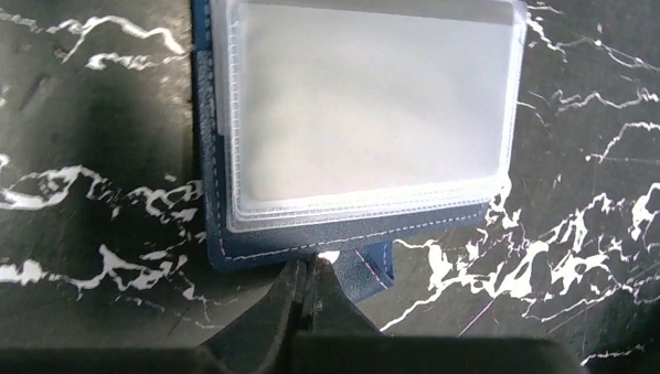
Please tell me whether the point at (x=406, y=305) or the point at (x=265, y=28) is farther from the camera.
The point at (x=406, y=305)
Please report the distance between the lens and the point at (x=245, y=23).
4.4 inches
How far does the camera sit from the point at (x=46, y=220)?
4.6 inches
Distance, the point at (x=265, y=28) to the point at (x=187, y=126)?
1.3 inches
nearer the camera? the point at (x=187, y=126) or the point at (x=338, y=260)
The point at (x=187, y=126)
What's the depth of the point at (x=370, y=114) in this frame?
5.2 inches
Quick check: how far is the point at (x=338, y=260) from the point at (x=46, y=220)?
3.2 inches
